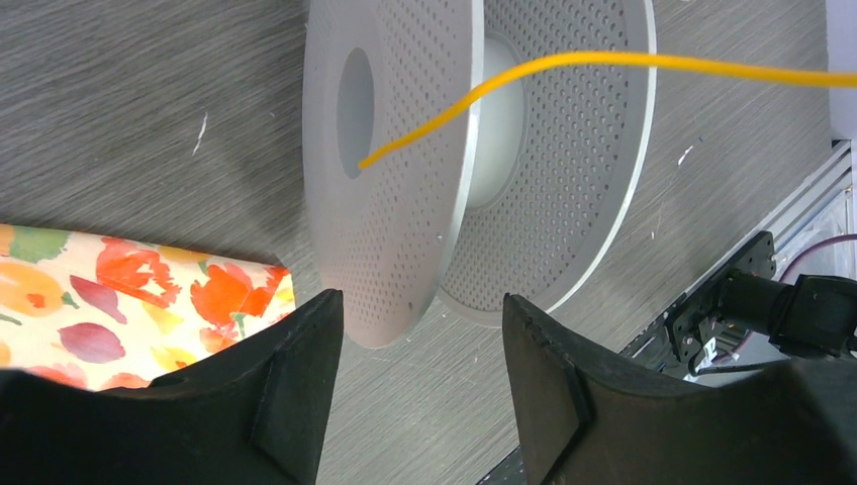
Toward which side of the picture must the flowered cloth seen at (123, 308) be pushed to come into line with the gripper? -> right
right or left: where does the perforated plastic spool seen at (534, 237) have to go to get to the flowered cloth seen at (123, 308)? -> left
